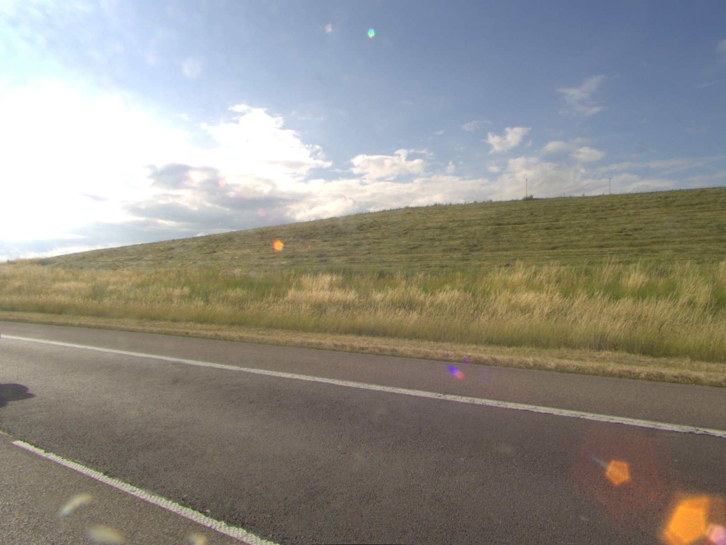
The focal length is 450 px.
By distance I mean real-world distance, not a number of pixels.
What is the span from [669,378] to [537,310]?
305 inches

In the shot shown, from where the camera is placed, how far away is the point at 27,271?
158 feet

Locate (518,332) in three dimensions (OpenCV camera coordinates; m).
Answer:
(4.13, 1.52, 11.82)

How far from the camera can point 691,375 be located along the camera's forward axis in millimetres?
7284

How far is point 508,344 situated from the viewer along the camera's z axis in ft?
37.6

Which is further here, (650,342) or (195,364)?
(650,342)

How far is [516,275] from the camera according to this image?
23.2 m

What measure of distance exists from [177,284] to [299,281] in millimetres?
9613

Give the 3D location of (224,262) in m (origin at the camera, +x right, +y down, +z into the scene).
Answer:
(-14.55, -1.02, 46.85)

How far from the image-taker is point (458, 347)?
1146 cm

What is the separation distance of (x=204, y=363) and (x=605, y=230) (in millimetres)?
36152

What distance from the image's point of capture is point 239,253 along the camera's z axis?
51.7 meters

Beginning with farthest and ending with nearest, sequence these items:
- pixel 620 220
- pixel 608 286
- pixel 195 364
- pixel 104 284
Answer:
pixel 620 220
pixel 104 284
pixel 608 286
pixel 195 364

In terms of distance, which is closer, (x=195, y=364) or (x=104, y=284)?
(x=195, y=364)

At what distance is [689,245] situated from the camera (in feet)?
93.2

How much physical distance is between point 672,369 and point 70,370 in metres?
11.1

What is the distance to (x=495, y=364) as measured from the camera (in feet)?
28.4

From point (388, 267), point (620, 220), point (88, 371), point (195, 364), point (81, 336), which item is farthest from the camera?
point (620, 220)

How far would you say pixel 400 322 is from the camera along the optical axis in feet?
45.1

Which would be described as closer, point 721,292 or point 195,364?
point 195,364

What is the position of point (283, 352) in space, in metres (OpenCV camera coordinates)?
(-1.82, 1.77, 10.21)

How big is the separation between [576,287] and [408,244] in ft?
80.4

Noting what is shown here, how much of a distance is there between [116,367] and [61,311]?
20.4 meters
